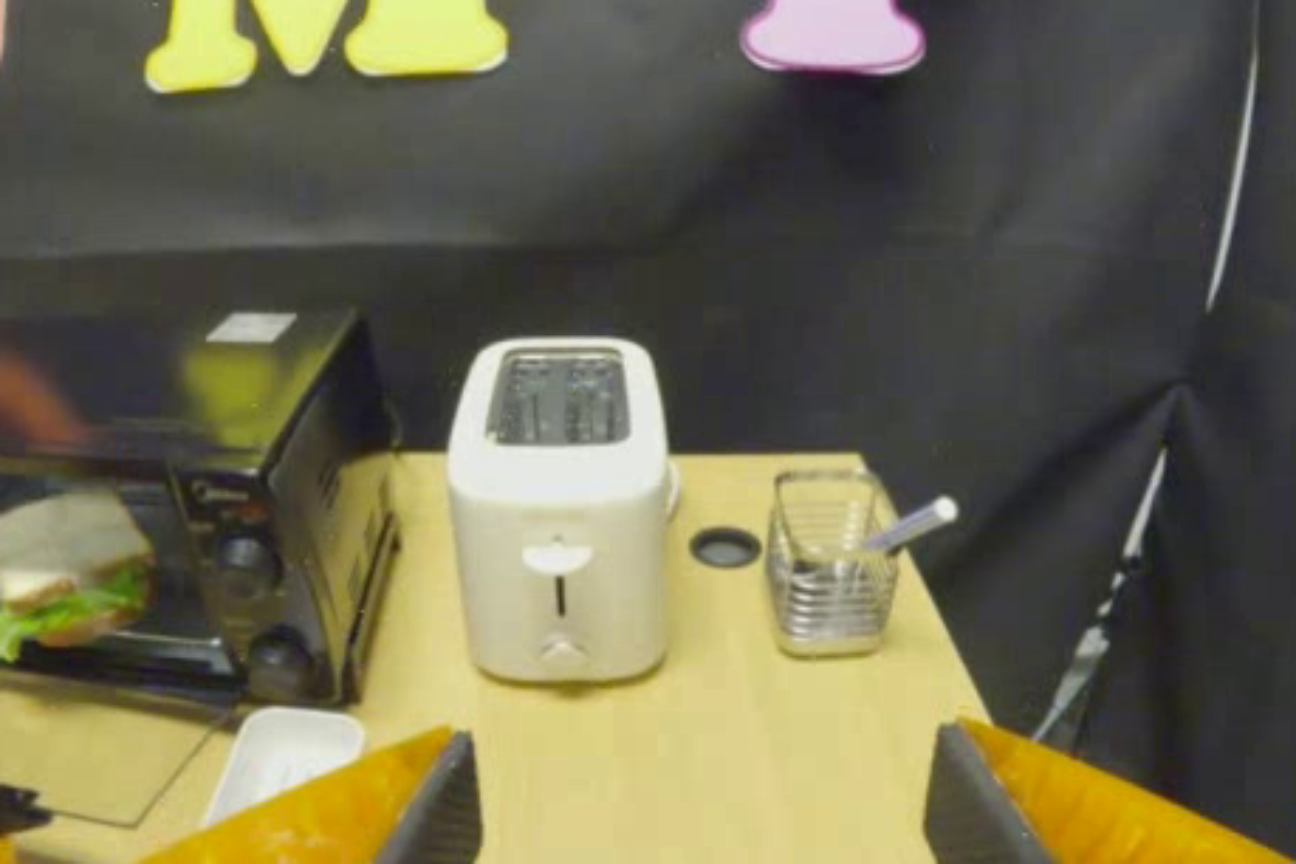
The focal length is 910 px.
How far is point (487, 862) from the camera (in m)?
0.40
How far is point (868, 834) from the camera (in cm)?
42.5
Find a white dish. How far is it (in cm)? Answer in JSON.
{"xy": [300, 744], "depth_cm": 44.5}
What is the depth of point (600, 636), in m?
0.52
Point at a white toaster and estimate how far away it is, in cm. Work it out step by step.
Position in the image: (563, 481)
Opposite edges: (450, 511), (670, 511)
Span in pixels = 670 − 450 = 220 px
Real span ≈ 12.1 cm
Distance from the camera = focal length × real span / span in pixels = 910 × 12.1 / 220 = 50.0 cm
